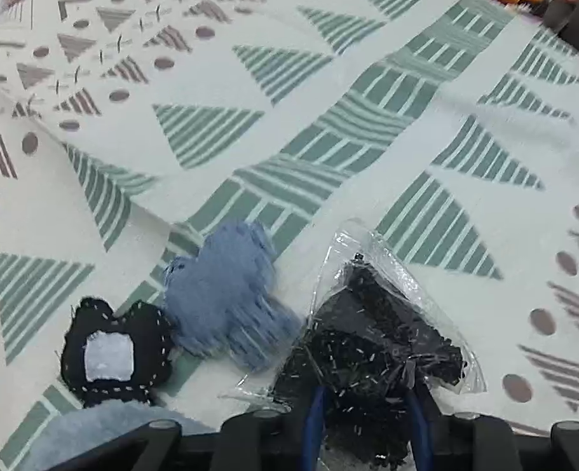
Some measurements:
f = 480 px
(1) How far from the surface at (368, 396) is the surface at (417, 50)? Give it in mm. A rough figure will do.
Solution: Around 315 mm
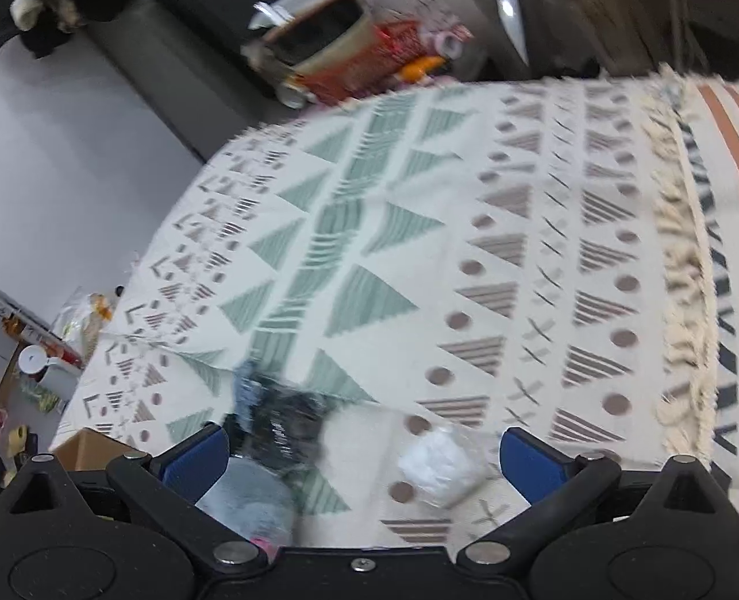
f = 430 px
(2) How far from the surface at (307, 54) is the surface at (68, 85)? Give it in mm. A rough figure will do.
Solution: Around 1233 mm
